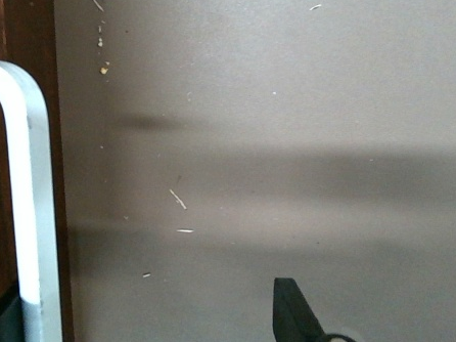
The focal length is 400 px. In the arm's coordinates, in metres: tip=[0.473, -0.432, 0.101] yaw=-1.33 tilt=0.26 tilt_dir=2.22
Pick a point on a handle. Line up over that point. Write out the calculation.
Handle: pixel (33, 184)
Spot straight below the gripper: (206, 198)
Offset right in the image ≈ -0.027 m
Offset up in the image ≈ 0.055 m
Image right, in the arm's axes = (cos(yaw), sin(yaw)) = (cos(-1.33), sin(-1.33)) = (0.238, -0.971)
Image up, in the arm's axes = (-sin(yaw), cos(yaw)) = (0.971, 0.238)
Move = offset right · image right + offset up · image up = -0.027 · (0.238, -0.971) + 0.055 · (0.971, 0.238) = (0.047, 0.039) m
Goal = tip + move = (0.473, -0.432) + (0.047, 0.039) = (0.520, -0.393) m
Length of the move = √(0.047² + 0.039²) = 0.061 m
Lined up before moving (within 0.02 m)? 0.061 ≥ 0.02, so no
